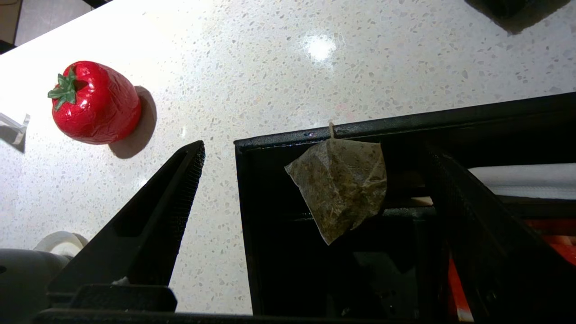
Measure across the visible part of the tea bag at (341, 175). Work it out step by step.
Physical size ≈ 3.9 cm
Endpoints: (304, 200), (381, 150)
Apparent size = sqrt((381 - 304)^2 + (200 - 150)^2) = 92 px
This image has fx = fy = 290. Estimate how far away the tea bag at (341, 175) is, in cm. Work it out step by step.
Distance = focal length * physical size / apparent size = 290 * 3.9 / 92 = 12.3 cm
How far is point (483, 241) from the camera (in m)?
0.07
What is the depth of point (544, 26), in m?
0.18
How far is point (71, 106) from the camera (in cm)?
25.5
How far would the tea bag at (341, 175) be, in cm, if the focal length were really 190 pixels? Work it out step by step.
Distance = focal length * physical size / apparent size = 190 * 3.9 / 92 = 8.1 cm
